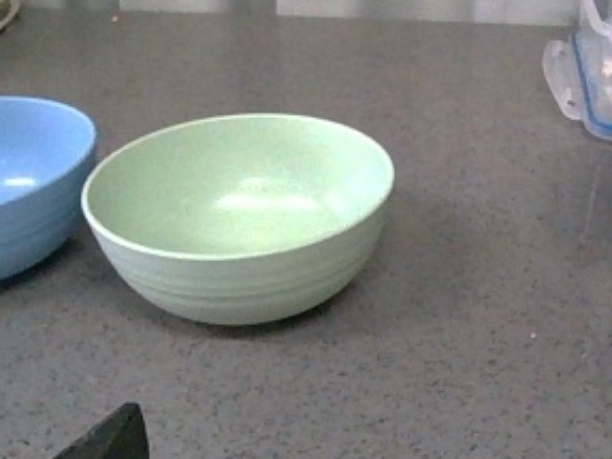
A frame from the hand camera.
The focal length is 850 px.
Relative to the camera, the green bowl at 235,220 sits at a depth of 16.9 in.
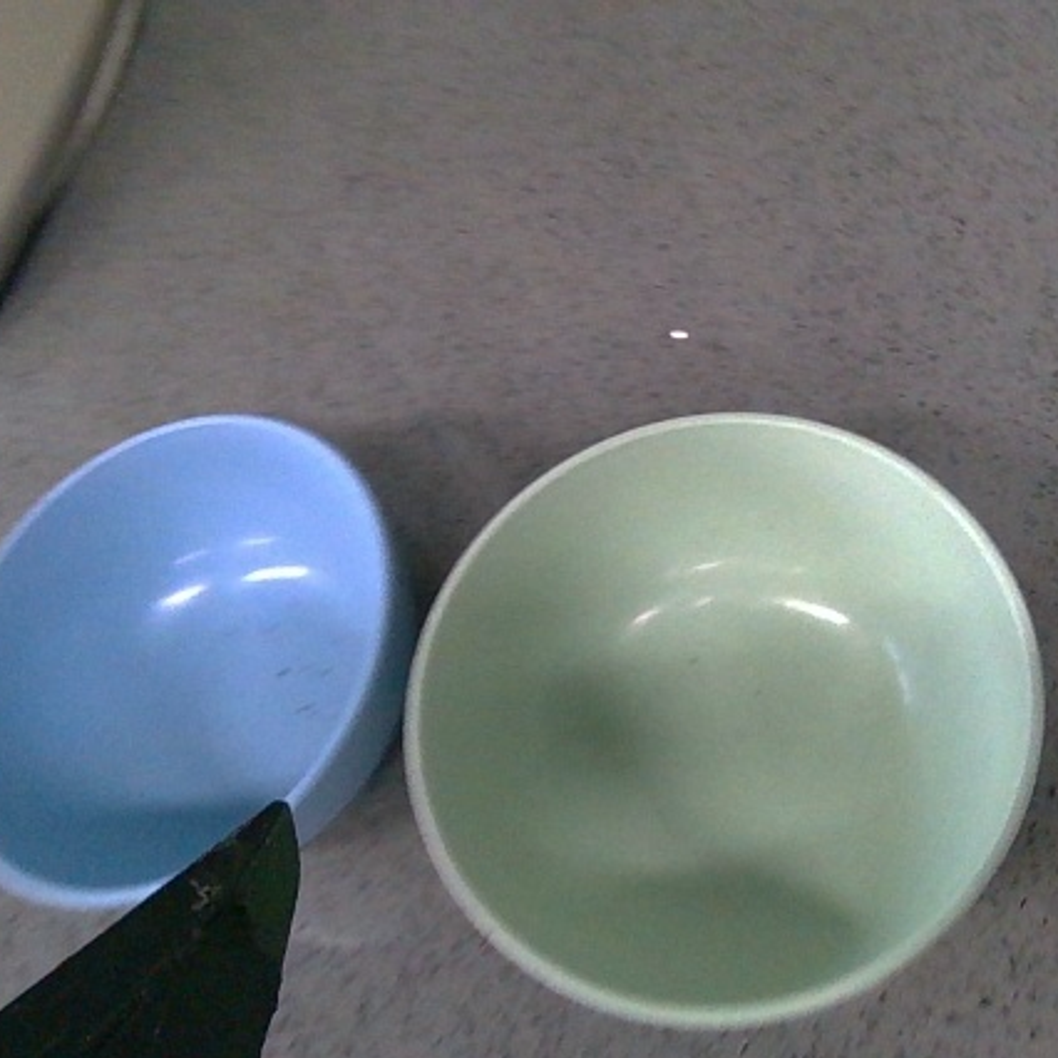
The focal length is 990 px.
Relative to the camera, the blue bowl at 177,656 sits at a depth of 11.9 in.
